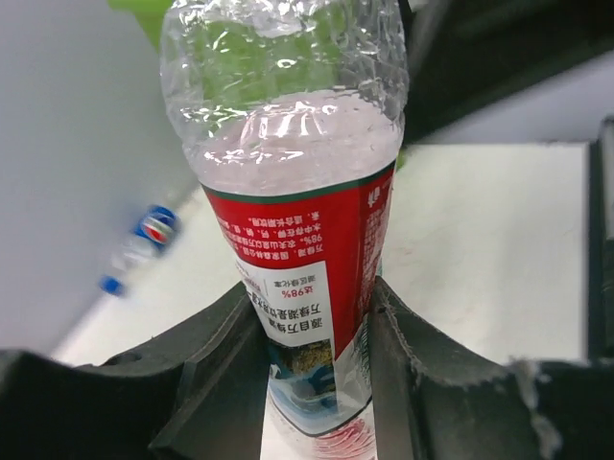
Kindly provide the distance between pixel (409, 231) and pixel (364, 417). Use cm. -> About 49.7 centimetres apart.
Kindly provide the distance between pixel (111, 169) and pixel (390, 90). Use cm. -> About 72.7 centimetres apart.
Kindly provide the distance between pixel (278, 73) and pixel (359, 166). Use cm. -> About 2.3 centimetres apart.
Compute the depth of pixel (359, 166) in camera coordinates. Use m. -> About 0.083 metres from the camera.
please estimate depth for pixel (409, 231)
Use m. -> Maybe 0.612 metres.
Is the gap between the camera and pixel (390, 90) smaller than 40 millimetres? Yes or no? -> no
